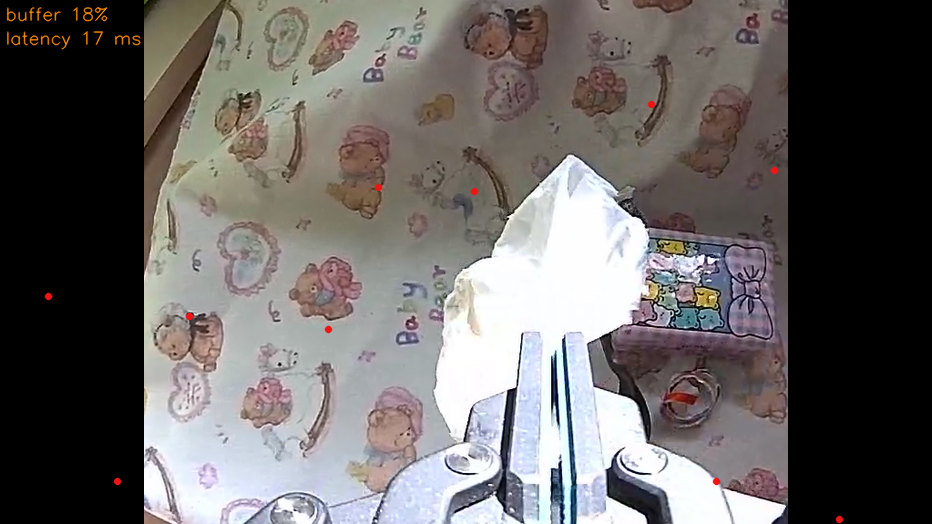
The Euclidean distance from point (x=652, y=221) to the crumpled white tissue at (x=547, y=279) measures 14.9cm.
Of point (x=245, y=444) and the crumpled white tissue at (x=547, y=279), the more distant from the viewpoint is point (x=245, y=444).
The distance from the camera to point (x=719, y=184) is 25.2cm.
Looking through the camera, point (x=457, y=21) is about 21.4cm away.
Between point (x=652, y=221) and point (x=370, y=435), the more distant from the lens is point (x=652, y=221).
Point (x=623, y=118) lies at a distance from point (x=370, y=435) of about 17.9cm.
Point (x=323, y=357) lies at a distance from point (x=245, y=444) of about 5.5cm.
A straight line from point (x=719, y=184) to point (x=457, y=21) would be 14.8cm long.
